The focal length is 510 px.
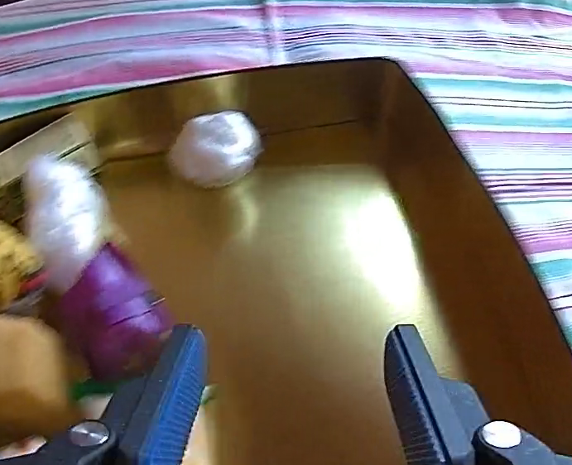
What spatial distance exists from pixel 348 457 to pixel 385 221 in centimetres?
13.6

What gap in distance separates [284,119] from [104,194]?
0.12 meters

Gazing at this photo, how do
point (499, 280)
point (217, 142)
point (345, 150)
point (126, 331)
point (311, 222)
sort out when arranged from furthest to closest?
point (345, 150) > point (311, 222) > point (217, 142) > point (499, 280) > point (126, 331)

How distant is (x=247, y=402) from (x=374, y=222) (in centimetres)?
12.5

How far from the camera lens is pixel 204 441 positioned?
0.672 feet

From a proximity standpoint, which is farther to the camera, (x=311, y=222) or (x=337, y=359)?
(x=311, y=222)

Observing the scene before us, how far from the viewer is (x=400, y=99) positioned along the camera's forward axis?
0.30 meters

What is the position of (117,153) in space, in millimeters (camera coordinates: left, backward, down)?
(109, -314, -50)

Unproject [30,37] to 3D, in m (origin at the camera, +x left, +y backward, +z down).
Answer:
(0.245, -0.416, -0.182)

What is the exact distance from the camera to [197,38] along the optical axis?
15.96 inches

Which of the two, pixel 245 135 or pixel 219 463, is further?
pixel 245 135

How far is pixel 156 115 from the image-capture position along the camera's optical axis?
11.88 inches

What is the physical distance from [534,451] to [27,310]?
21.3cm

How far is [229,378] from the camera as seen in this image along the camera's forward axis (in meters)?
0.23

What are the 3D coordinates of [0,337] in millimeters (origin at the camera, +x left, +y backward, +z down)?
(117, -183, 45)

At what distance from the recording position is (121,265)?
0.22 metres

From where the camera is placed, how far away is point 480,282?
24.9 cm

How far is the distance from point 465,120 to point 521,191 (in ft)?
0.24

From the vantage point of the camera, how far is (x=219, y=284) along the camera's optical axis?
265 mm

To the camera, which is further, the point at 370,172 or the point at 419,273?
the point at 370,172

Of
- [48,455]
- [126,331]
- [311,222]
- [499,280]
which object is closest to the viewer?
[48,455]

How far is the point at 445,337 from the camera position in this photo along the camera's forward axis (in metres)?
0.24

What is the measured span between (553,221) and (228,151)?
0.21m
